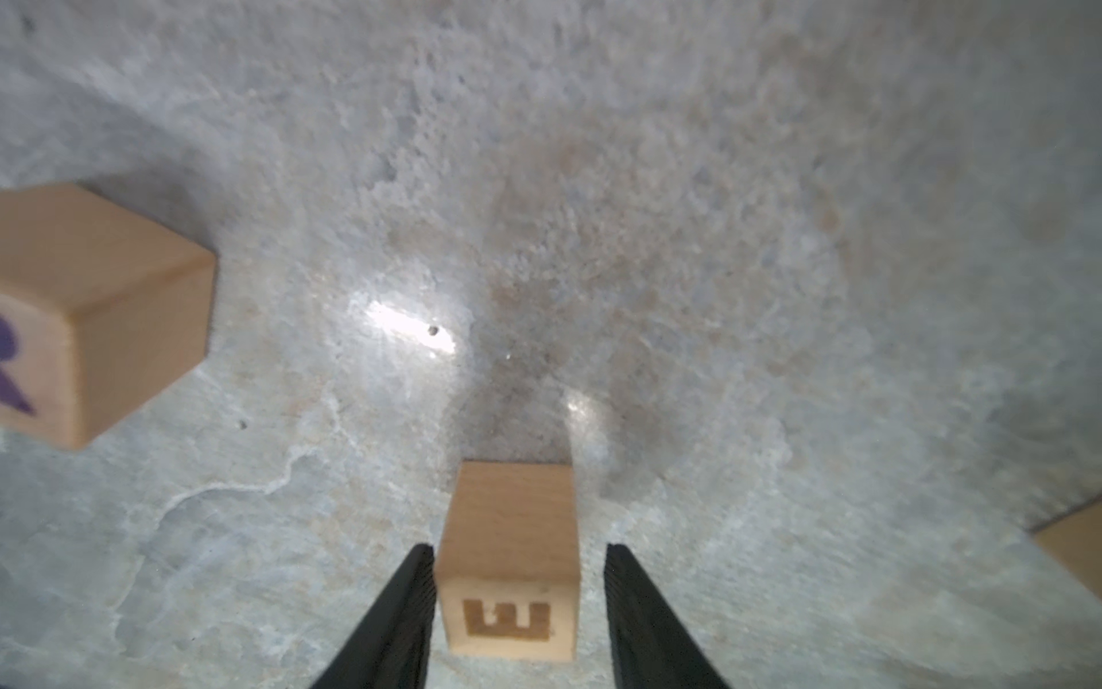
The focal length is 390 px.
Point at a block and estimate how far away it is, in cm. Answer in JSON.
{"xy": [105, 283], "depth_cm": 6.2}
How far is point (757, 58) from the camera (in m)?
0.061
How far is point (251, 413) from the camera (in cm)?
10.0
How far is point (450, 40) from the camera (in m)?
0.062
